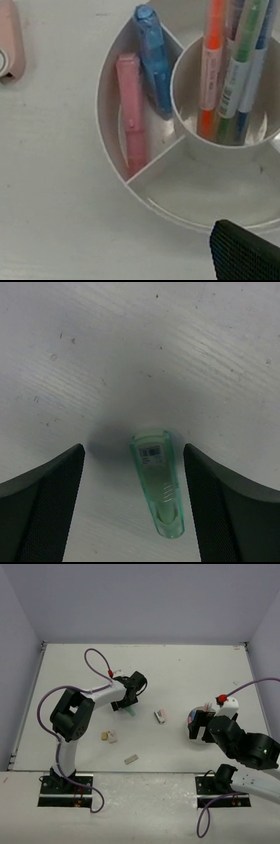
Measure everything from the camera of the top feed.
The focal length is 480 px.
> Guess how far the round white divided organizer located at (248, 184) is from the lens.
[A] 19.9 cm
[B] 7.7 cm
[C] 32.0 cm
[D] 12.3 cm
C
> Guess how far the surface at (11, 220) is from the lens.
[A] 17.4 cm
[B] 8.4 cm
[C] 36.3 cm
C
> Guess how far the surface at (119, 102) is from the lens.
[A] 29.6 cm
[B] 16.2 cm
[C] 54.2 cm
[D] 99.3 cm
A
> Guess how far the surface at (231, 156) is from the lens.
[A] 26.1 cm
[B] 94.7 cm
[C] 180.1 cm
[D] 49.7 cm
A
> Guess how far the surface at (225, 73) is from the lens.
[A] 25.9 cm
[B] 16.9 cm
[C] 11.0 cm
A
